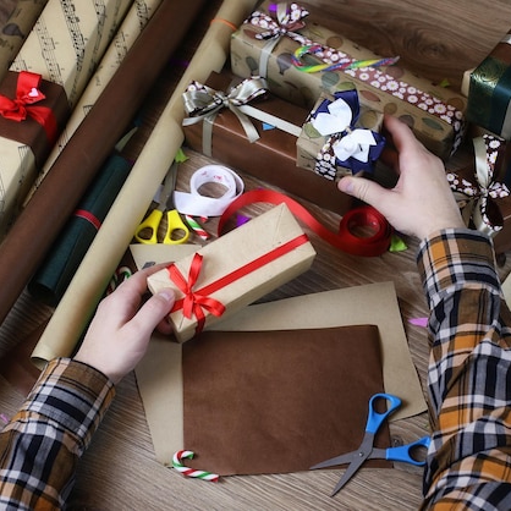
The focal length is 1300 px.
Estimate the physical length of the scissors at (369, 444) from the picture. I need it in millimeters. 131 mm or so.
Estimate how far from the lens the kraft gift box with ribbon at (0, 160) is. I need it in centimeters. Looks like 150.7 cm.
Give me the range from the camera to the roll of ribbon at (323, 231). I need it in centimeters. It's 152.2 cm away.
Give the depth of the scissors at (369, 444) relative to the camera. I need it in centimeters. I'd say 140.0 cm.
